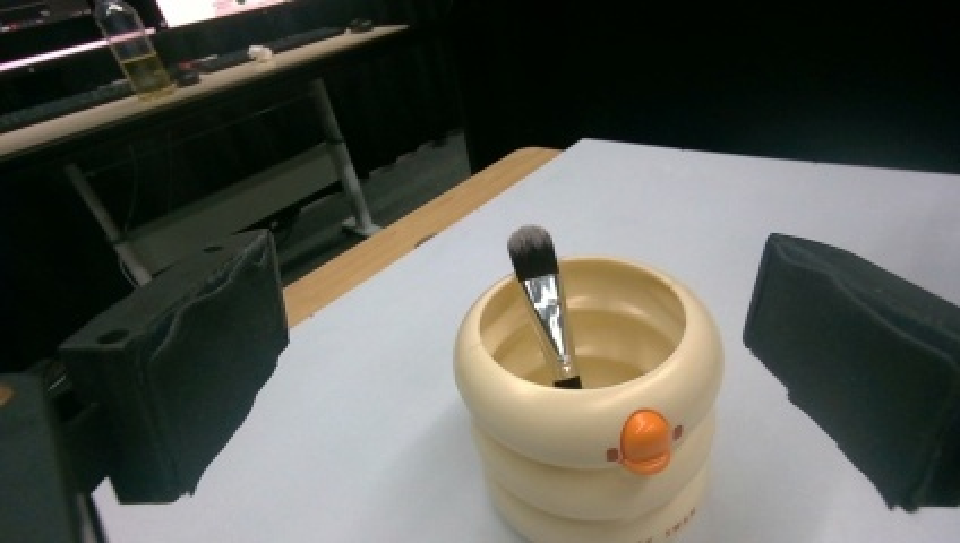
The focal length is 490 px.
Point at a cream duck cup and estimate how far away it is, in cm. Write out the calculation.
Position in the image: (589, 392)
Edge pixels: (463, 400), (714, 400)
Span in the image = 714 - 463 = 251 px
Physical span ≈ 8.8 cm
Distance from the camera = focal length × physical span / span in the image = 490 × 8.8 / 251 = 17.2 cm
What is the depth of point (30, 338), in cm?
133.5
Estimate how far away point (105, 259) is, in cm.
141.1
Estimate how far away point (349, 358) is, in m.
0.35
